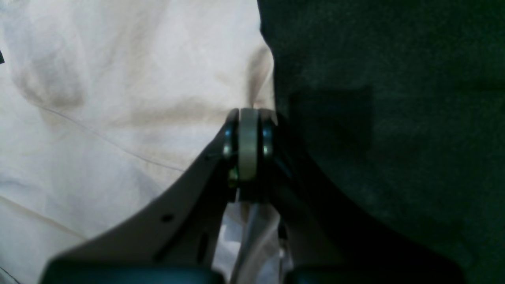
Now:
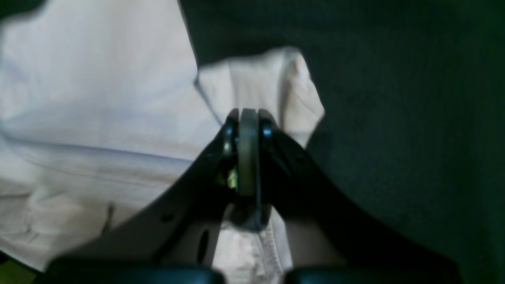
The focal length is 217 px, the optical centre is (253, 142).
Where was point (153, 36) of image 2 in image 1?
[173, 140]
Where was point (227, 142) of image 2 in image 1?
on the gripper
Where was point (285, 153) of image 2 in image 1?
on the gripper
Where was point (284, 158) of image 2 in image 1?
on the gripper
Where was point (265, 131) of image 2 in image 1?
on the gripper
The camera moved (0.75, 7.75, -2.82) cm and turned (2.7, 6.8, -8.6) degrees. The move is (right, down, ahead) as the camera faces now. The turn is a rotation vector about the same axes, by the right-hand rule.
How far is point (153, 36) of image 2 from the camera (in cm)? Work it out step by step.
In image 1: (173, 140)
Lens distortion: small
Corrected for the turn = (173, 140) rotated by (-2.7, -6.8, 8.6) degrees = (143, 136)
Parallax in y = 136 - 36 = 100 px
Pixels from centre = 136 - 142 = -6 px
Depth = (focal length × move down - pixels from centre × move ahead) / parallax = (217 × 7.75 - (-6) × (-2.82)) / 100 = (1681.75 - 16.92) / 100 = 1664.83 / 100 = 16.6 cm
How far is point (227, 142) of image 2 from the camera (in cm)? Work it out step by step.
In image 1: it moves with the camera, so can't triangulate
Estimated depth ≈ 9.0 cm
